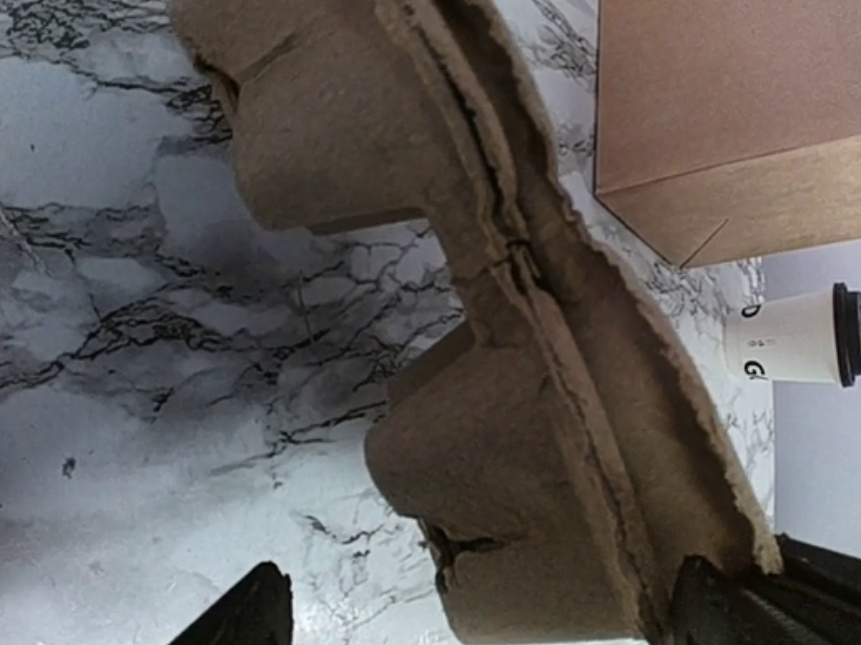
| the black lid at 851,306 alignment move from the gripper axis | 0.299 m to the right; 0.076 m down |
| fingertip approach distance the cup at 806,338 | 0.287 m |
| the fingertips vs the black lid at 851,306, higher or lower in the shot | lower |
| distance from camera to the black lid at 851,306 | 0.380 m |
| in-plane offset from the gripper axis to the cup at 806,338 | 0.264 m to the right; 0.106 m down |
